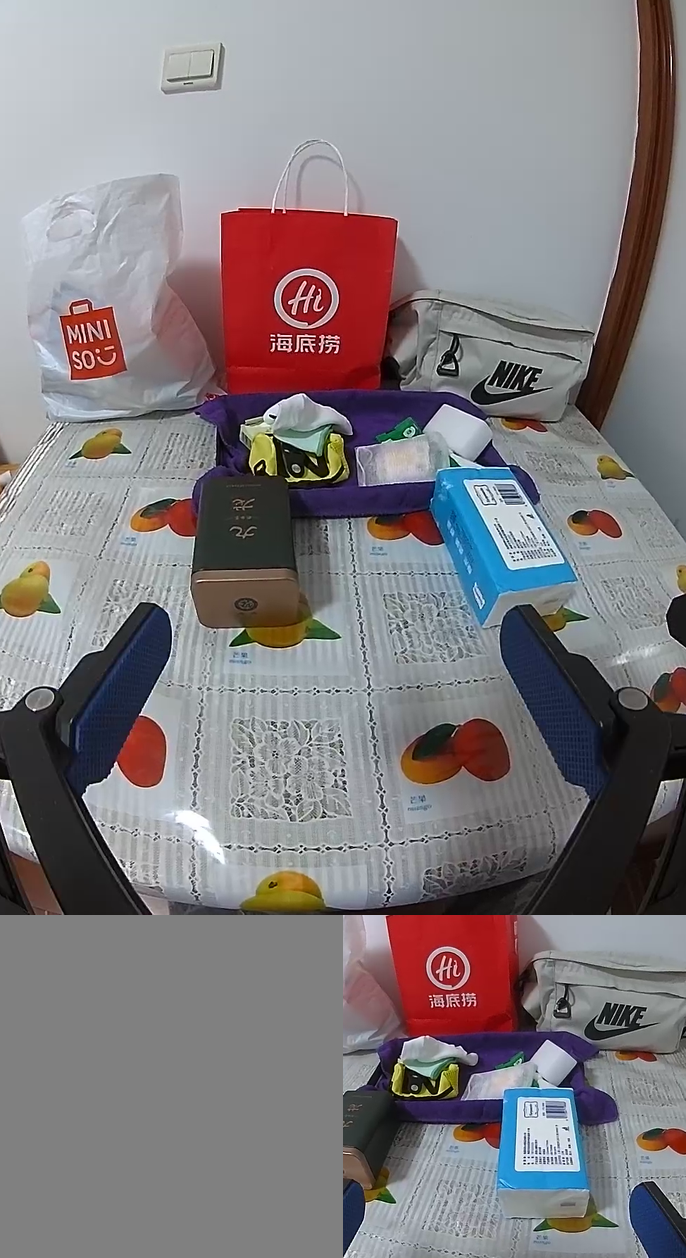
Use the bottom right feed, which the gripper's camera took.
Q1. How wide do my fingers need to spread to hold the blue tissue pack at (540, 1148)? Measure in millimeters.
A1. 87 millimeters

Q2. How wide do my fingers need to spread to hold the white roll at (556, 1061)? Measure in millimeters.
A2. 50 millimeters

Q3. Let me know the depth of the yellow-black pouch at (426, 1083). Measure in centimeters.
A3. About 49.5 centimeters.

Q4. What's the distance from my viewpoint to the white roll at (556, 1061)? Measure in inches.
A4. About 18.4 inches.

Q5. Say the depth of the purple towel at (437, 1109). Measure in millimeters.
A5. Looks like 436 millimeters.

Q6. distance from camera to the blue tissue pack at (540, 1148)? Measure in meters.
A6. Estimated at 0.328 meters.

